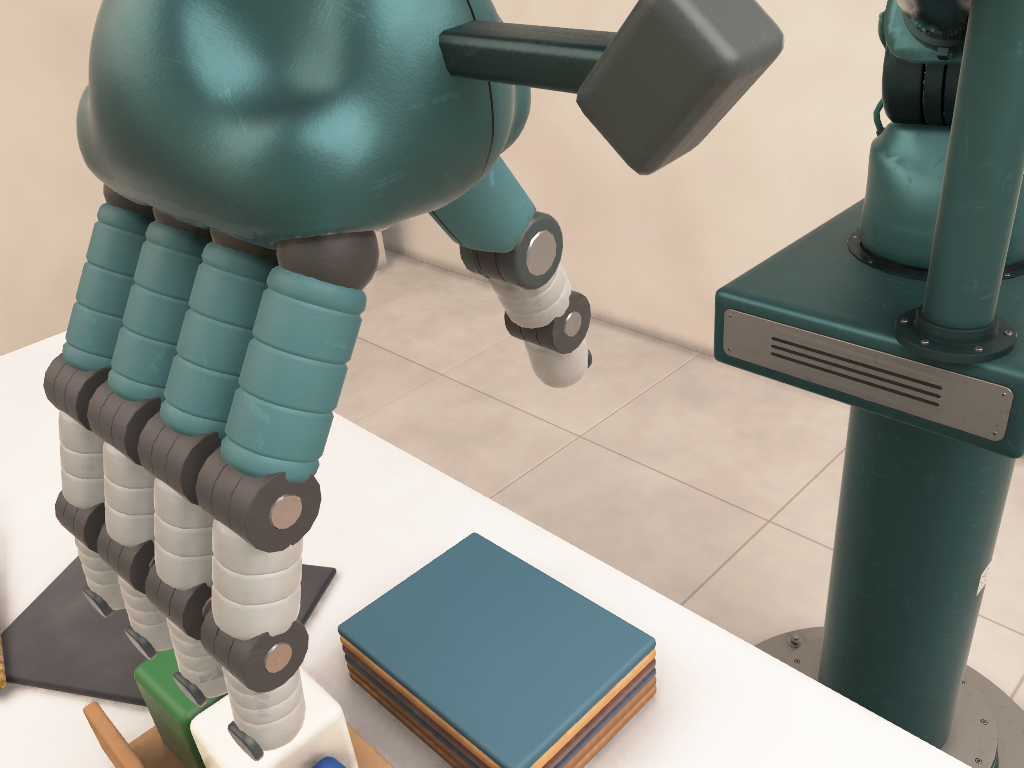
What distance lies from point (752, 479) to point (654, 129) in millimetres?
1819

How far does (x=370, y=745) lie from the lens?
49.5cm

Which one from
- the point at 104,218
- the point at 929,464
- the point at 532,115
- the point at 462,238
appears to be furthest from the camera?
the point at 532,115

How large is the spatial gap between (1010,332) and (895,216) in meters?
0.170

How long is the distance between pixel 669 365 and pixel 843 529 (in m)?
1.309

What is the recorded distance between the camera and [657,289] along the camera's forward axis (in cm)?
237.2

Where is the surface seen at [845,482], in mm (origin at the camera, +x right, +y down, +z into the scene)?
(382, 113, 1001)

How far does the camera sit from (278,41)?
0.157m

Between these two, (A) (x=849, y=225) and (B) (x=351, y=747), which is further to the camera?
(A) (x=849, y=225)

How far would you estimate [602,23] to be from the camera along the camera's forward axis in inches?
84.00

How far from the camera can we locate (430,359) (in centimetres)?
246.6

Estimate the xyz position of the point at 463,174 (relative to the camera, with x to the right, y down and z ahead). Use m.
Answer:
(-0.009, -0.041, 0.171)

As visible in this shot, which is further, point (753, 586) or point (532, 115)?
point (532, 115)

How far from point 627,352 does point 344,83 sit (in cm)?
226.8

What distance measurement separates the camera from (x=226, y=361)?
0.176 m

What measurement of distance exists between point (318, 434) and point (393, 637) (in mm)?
396

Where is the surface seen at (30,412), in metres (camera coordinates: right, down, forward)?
(-0.509, 0.030, 0.923)

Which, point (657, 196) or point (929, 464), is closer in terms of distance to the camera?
point (929, 464)

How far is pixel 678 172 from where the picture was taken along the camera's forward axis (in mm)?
2160

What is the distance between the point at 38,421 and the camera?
0.904m

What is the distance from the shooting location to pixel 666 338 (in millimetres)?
2425

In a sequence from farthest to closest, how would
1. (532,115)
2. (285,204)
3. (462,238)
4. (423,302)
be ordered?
(423,302) > (532,115) > (462,238) > (285,204)

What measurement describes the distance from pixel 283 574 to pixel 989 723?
1256mm
